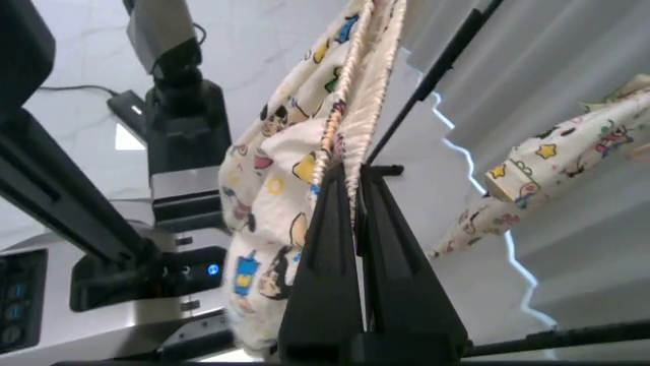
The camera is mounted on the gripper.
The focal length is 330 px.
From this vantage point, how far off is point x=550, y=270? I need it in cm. Point x=550, y=270 appears at a camera distance of 123.1 cm.
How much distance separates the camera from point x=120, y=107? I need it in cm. From the lens, point x=120, y=107 is about 105.7 cm away.
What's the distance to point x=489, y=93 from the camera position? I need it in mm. From where the picture was taken, point x=489, y=93 is about 1444 mm away.
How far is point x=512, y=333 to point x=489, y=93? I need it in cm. Straight-line distance, point x=512, y=333 to point x=489, y=93: 98.8 cm.
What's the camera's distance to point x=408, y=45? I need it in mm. In this image, the depth of point x=408, y=45 is roughly 1875 mm.
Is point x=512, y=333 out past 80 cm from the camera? yes
